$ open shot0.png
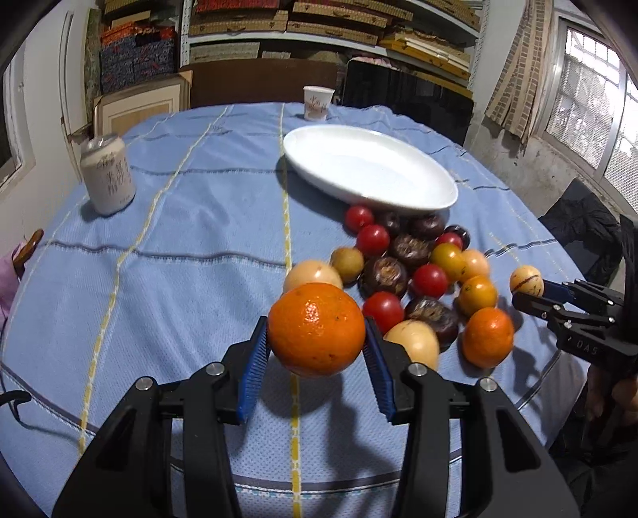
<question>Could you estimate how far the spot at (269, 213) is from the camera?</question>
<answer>24.8 centimeters</answer>
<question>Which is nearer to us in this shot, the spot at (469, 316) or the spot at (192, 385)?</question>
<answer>the spot at (192, 385)</answer>
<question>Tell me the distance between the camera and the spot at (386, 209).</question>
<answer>23.7 centimeters</answer>
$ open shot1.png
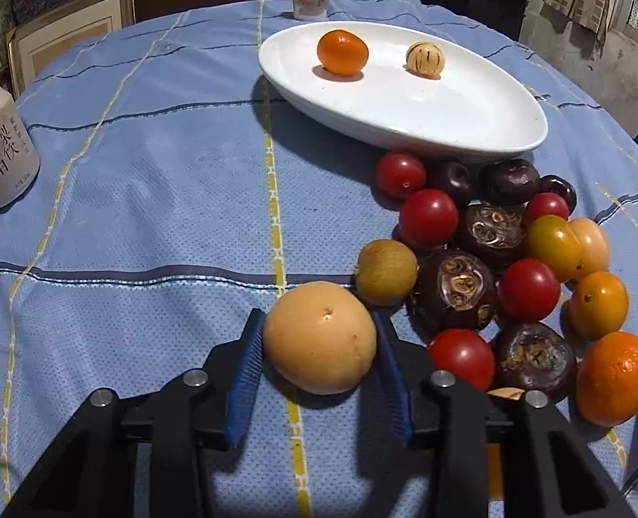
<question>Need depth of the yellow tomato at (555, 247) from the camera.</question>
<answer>12.9 centimeters</answer>
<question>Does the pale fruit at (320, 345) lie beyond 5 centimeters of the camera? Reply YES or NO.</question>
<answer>YES</answer>
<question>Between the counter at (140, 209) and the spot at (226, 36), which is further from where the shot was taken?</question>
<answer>the spot at (226, 36)</answer>
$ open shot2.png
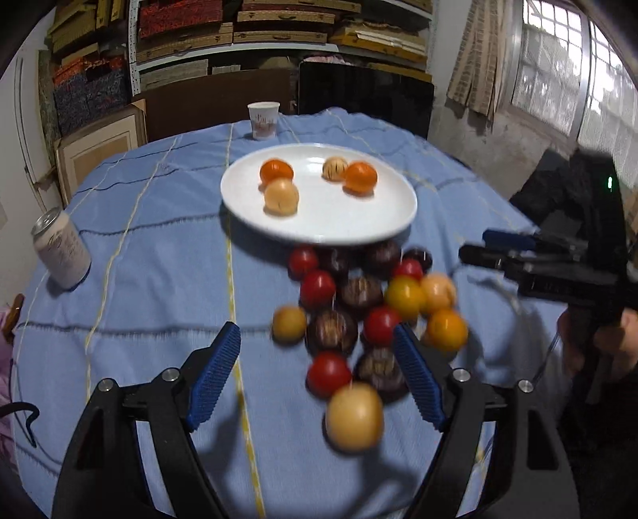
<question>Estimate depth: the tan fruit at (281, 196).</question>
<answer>26.7 centimeters</answer>
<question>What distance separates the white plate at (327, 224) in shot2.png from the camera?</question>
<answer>28.3 centimeters</answer>
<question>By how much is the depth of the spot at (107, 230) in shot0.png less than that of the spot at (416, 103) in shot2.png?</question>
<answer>114.3 centimeters</answer>
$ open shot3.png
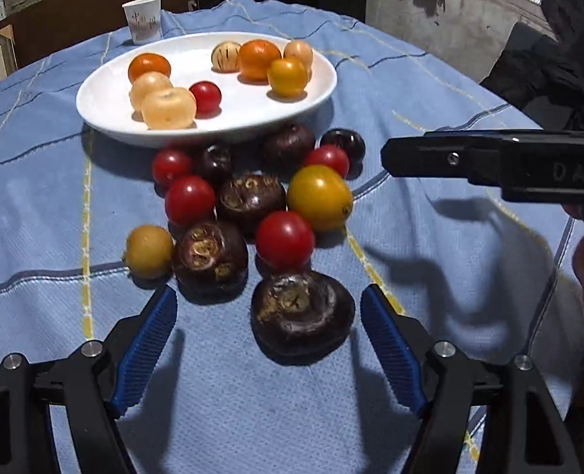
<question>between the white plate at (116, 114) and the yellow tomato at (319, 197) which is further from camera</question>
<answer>the white plate</answer>
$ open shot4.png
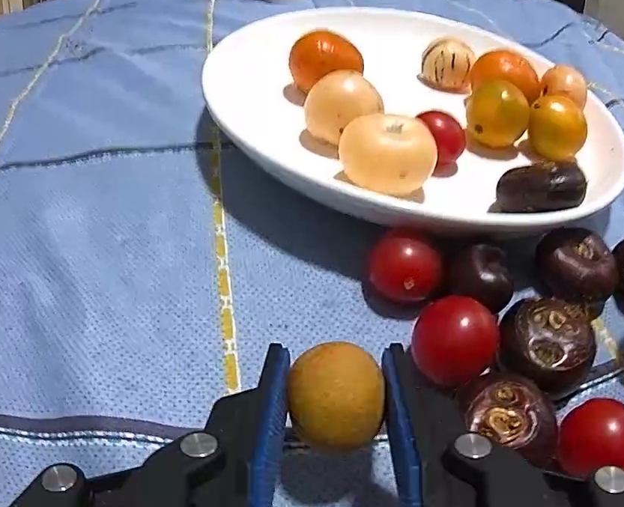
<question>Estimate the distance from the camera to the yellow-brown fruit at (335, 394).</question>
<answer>10.5 centimeters</answer>
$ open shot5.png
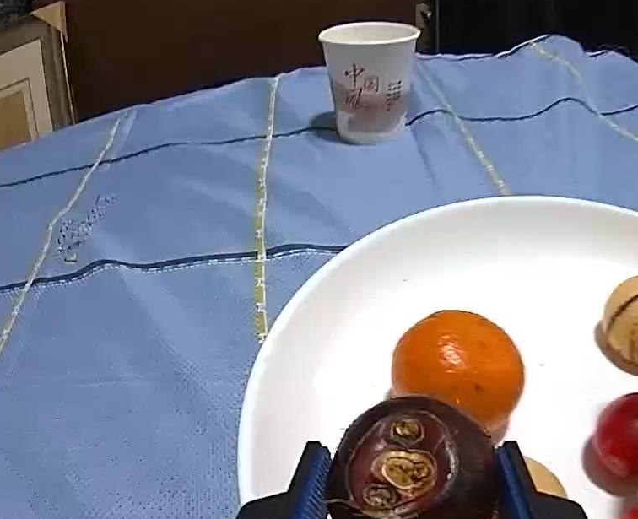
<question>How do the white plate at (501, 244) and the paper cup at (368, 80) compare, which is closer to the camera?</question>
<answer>the white plate</answer>
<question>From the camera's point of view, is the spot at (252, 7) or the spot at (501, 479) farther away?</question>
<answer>the spot at (252, 7)</answer>
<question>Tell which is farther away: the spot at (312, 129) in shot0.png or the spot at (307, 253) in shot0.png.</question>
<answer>the spot at (312, 129) in shot0.png</answer>
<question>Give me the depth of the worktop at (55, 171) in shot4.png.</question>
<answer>23.2 centimeters</answer>
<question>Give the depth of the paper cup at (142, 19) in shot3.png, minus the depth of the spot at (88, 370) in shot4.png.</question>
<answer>20.8 centimeters</answer>
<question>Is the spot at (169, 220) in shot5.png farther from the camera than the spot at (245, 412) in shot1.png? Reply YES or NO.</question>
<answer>YES</answer>
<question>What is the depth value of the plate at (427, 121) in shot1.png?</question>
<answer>22.2 centimeters</answer>
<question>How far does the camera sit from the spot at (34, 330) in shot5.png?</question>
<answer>25.8 centimeters</answer>
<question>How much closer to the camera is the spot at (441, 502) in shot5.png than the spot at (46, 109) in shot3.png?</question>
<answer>16.3 centimeters</answer>
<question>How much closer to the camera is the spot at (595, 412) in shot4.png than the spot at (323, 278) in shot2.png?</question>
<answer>8.3 centimeters</answer>
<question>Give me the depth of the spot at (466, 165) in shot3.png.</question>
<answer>10.2 centimeters</answer>
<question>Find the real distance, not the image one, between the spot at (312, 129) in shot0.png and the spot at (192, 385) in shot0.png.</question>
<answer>39.2 centimeters</answer>
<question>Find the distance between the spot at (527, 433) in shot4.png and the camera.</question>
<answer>12.0 centimeters</answer>
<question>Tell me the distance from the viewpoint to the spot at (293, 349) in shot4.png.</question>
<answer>16.5 centimeters</answer>
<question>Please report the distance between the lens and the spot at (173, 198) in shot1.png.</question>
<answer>16.9 centimeters</answer>
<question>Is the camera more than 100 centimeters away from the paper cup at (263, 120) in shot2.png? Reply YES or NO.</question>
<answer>NO</answer>
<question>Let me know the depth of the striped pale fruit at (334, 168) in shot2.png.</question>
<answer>33.9 centimeters</answer>
